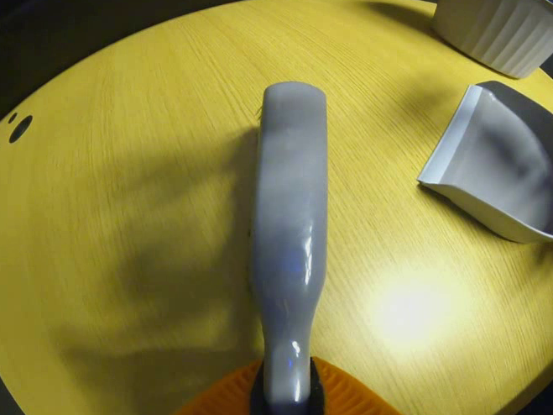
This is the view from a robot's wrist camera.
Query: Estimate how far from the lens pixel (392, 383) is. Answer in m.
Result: 0.125
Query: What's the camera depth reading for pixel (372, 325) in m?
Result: 0.141
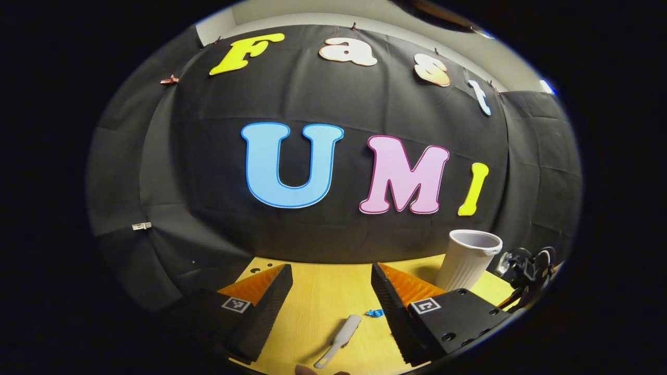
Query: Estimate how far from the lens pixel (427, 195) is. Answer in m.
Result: 0.540
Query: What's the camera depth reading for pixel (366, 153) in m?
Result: 0.489
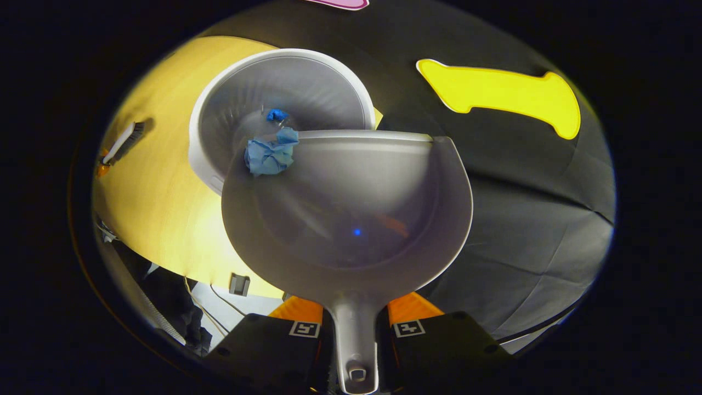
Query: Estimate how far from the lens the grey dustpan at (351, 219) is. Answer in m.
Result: 0.153
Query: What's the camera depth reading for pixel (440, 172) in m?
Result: 0.150
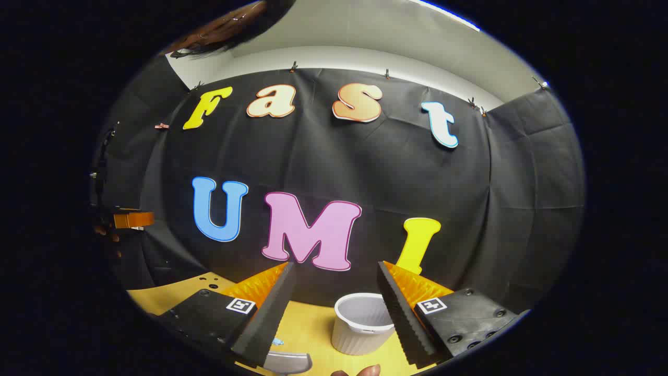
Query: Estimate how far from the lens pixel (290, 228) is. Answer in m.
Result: 0.582
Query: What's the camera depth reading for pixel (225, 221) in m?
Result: 0.527
